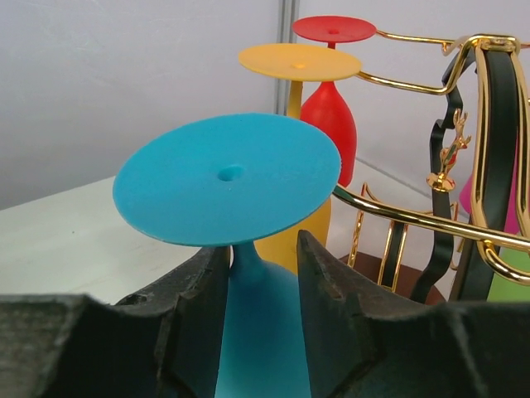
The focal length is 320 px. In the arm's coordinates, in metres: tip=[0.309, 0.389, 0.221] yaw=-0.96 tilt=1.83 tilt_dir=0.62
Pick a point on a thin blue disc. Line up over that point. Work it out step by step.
Thin blue disc: pixel (227, 180)
Going straight down, the gripper lands at: (263, 235)
Gap right in the picture ≈ -0.014 m
Gap up in the picture ≈ -0.015 m (measured parallel to the ground, though from here the point appears above the landing spot)
Picture right, in the arm's axes = (cos(yaw), sin(yaw)) = (cos(-0.96), sin(-0.96)) = (0.574, -0.819)
Picture up, in the arm's axes = (-sin(yaw), cos(yaw)) = (0.819, 0.574)
Move = gap right × picture right + gap up × picture up = -0.014 × (0.574, -0.819) + (-0.015) × (0.819, 0.574) = (-0.020, 0.003) m
New position = tip + move = (0.309, 0.389) + (-0.020, 0.003) = (0.289, 0.392) m
Distance to move = √((-0.020)² + 0.003²) = 0.02022 m
Lined up before moving (within 0.02 m)? 0.02022 ≥ 0.02, so no
